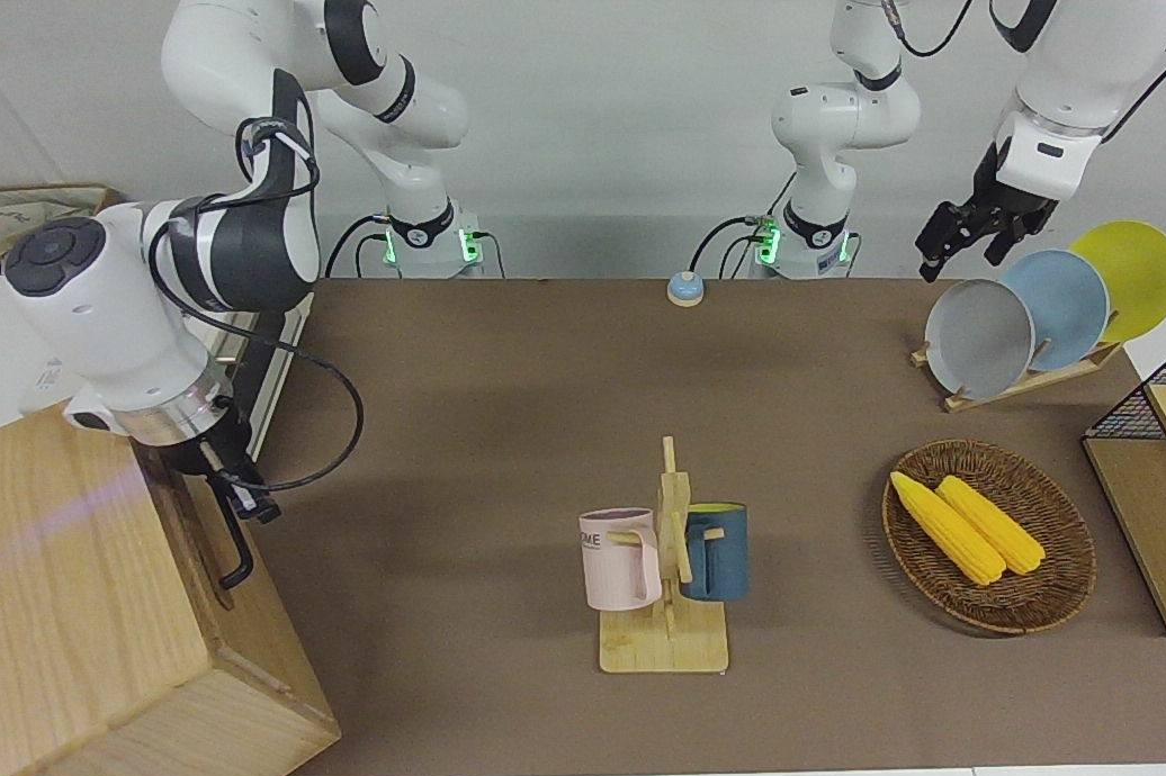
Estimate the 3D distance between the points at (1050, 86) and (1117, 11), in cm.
7.0
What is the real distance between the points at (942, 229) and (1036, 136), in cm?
12.3
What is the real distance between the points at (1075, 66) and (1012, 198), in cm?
13.3
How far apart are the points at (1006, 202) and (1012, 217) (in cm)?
5.1
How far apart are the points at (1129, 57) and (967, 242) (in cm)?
21.3
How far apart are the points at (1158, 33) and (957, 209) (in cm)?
20.8
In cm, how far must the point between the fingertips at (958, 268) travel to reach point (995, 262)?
4.5
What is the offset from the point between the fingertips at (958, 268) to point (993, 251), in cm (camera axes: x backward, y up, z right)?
0.0, 2.0, 4.1
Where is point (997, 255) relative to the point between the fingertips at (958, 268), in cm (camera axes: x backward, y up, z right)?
0.6, 1.3, 4.3
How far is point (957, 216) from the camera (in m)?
0.697
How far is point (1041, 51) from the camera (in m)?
0.593
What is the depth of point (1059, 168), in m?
0.599
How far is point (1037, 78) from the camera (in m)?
0.601
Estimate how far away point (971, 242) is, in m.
0.730
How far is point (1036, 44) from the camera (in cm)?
60.3
